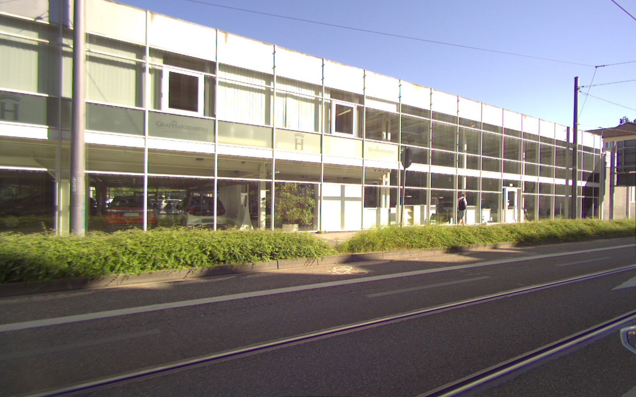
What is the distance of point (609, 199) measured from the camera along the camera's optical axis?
2793 cm

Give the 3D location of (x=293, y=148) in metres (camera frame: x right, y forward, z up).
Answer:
(-1.07, 12.96, 2.01)

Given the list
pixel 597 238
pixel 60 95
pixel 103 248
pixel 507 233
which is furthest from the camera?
pixel 597 238

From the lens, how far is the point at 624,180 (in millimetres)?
27378

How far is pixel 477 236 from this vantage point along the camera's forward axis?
11.2 meters

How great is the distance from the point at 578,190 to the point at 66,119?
32283 millimetres

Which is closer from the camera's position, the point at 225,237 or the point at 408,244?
the point at 225,237

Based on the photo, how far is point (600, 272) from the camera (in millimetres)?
6959

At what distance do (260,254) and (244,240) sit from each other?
50 centimetres

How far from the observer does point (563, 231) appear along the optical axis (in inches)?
567

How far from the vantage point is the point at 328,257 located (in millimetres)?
8001

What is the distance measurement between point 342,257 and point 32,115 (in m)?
9.21

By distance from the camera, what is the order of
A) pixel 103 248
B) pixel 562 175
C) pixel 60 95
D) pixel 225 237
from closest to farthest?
pixel 103 248 < pixel 225 237 < pixel 60 95 < pixel 562 175

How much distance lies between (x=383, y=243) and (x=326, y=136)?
617cm

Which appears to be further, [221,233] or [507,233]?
[507,233]

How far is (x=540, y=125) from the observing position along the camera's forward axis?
895 inches

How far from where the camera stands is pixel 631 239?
13.6m

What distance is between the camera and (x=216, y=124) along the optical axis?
37.6 ft

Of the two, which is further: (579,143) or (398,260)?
(579,143)

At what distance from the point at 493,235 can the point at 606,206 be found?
79.8ft

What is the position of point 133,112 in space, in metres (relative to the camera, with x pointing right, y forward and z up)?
(-5.84, 10.17, 2.65)

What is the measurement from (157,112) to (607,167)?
3450 centimetres

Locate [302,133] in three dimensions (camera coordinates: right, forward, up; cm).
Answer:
(-73, 1322, 262)
